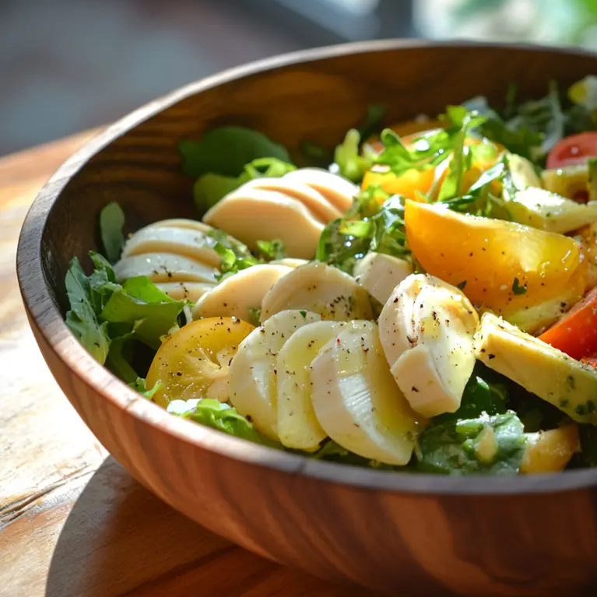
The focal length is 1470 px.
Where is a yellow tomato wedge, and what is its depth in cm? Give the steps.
Position in the image: (491, 256)
Edges: (405, 232), (570, 279)
Span in pixels = sqrt((570 - 405)^2 + (279 - 232)^2) = 172 px
True span ≈ 5.0 cm
Distance from the camera = focal length * true span / span in pixels = 1470 * 5.0 / 172 = 42.7 cm
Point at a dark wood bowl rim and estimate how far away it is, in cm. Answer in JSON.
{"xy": [448, 484], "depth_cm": 32.5}
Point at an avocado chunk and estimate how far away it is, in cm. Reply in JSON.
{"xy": [547, 371], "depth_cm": 39.1}
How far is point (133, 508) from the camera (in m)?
0.400
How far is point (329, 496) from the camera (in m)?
0.327
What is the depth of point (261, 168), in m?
0.512
